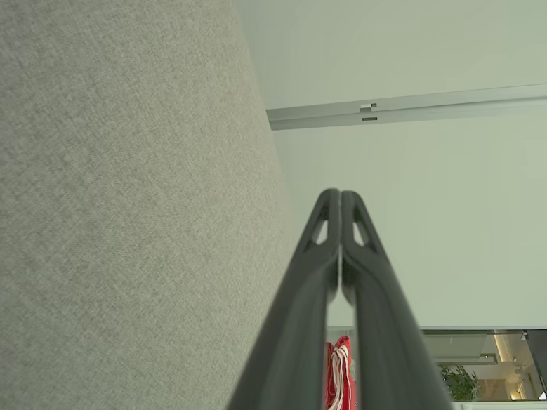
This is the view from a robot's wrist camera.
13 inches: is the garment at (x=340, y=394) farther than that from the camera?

yes

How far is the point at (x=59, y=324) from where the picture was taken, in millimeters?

158 millimeters

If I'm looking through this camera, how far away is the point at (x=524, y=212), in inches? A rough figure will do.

32 inches

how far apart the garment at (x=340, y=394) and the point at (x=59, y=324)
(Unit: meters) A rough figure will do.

0.48 meters

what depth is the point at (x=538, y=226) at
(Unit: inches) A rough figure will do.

32 inches

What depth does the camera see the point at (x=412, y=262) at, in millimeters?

1025 millimeters

